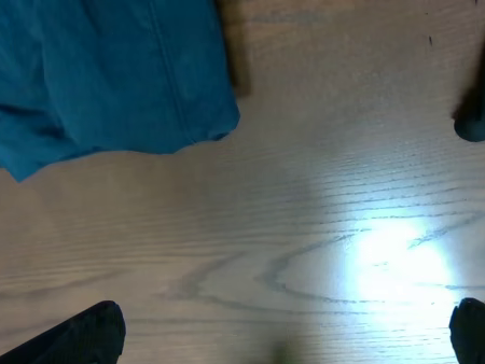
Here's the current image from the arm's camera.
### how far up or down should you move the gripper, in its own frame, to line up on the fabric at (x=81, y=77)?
0.04m up

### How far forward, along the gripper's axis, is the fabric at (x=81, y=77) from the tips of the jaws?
0.16m

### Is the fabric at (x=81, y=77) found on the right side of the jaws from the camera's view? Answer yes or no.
No

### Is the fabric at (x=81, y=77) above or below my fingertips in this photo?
Above

